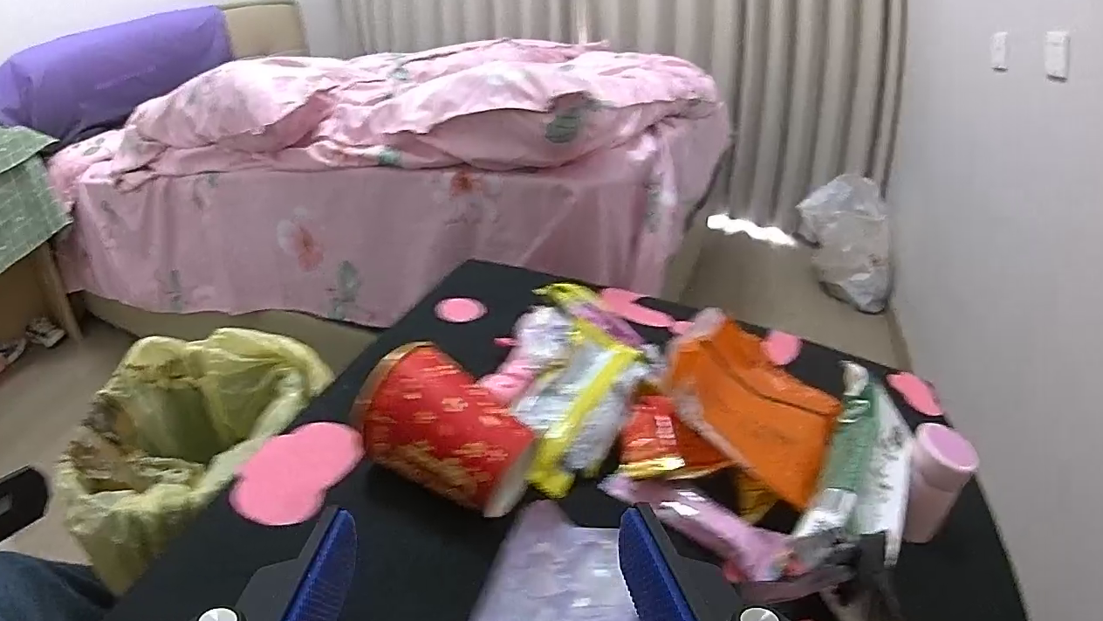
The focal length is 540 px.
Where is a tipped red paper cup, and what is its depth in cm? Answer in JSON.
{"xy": [447, 437], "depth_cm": 26.4}
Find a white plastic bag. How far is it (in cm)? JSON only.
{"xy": [848, 240], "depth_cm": 144.9}
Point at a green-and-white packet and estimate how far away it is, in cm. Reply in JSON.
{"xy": [856, 472], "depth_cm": 23.3}
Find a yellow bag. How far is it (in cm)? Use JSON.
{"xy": [181, 432], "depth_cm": 46.2}
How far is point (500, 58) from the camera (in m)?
1.107
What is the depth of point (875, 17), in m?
1.311
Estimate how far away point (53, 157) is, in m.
1.196
